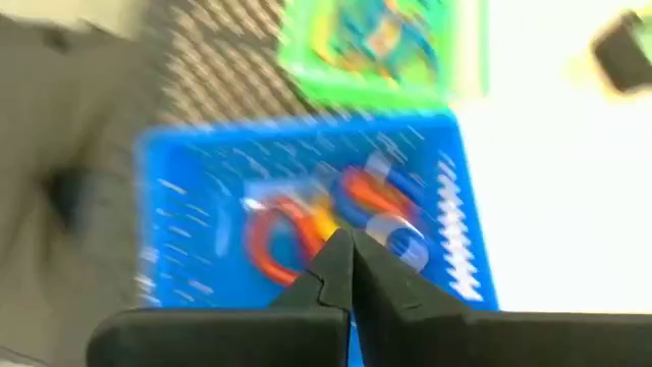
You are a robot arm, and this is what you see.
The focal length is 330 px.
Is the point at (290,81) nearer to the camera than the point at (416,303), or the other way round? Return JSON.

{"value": "point at (416,303)"}

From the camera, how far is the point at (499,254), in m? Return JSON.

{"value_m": 0.369}

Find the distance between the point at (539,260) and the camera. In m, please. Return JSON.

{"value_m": 0.376}

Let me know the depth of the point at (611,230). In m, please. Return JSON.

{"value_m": 0.400}

